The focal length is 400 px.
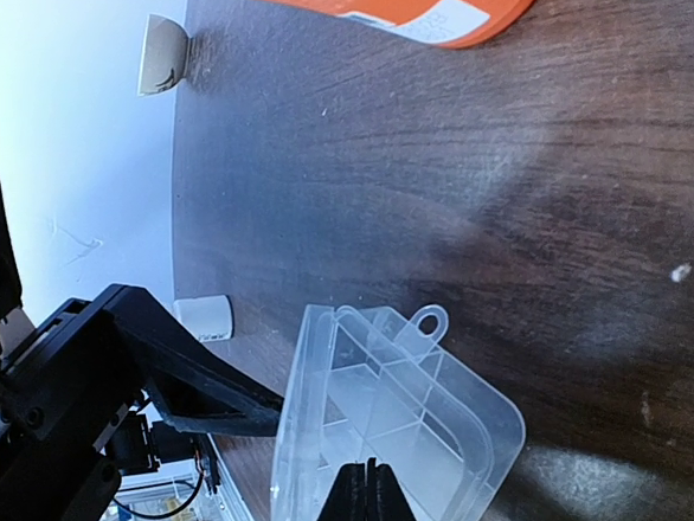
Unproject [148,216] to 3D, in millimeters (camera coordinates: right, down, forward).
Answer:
(-338, -76, 626)

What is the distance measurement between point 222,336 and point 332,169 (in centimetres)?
18.5

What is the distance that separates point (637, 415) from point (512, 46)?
0.079 metres

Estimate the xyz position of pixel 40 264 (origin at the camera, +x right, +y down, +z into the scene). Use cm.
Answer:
(-51.7, 0.5, 54.2)

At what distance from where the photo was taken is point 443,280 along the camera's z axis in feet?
0.324

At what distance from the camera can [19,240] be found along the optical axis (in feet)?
1.696

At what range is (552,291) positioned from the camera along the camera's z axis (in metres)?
0.072

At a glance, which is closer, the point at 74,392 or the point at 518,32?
the point at 518,32

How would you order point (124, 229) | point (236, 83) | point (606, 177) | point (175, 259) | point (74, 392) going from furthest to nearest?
point (124, 229)
point (175, 259)
point (236, 83)
point (74, 392)
point (606, 177)

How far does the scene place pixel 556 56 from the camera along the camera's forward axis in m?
0.065

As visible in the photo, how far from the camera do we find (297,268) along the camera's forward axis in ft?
0.574

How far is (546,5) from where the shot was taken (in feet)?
0.212

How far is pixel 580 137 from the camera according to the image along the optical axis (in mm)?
64

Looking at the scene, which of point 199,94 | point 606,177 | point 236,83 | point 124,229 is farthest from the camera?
point 124,229

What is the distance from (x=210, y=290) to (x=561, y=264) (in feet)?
1.054

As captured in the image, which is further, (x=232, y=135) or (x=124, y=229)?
(x=124, y=229)

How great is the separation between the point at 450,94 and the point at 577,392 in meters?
0.074

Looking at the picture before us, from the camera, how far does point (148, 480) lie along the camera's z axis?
672mm

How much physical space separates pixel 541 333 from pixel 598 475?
0.032m

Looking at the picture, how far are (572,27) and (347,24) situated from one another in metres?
0.092

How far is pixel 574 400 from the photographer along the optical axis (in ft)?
0.220

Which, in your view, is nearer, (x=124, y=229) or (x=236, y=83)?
(x=236, y=83)

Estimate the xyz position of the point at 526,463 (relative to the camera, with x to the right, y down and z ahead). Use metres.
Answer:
(0.040, 0.046, 0.076)
